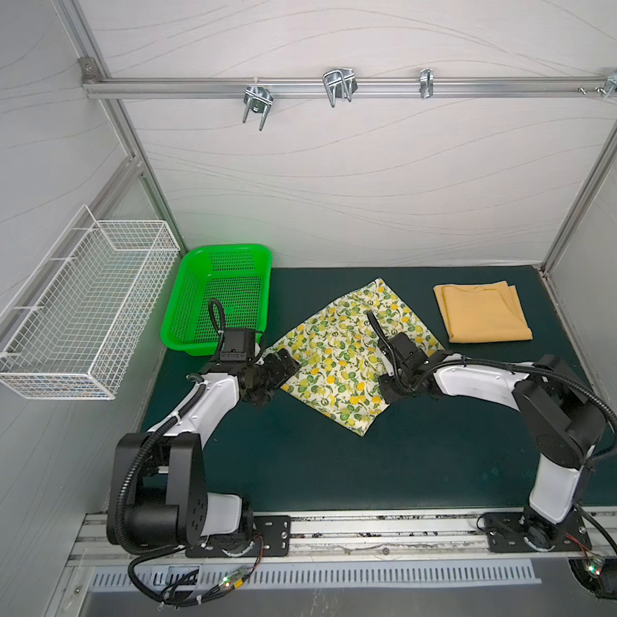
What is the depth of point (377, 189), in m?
1.057
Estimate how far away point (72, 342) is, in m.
0.678
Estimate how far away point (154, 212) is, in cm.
105.9
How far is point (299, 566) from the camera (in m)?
0.722
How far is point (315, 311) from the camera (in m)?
1.129
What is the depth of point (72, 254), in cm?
70.8
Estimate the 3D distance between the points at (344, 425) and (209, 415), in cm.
42.3
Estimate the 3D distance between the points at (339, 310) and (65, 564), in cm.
80.2
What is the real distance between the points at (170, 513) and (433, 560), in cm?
54.0
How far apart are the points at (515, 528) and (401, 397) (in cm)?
33.9
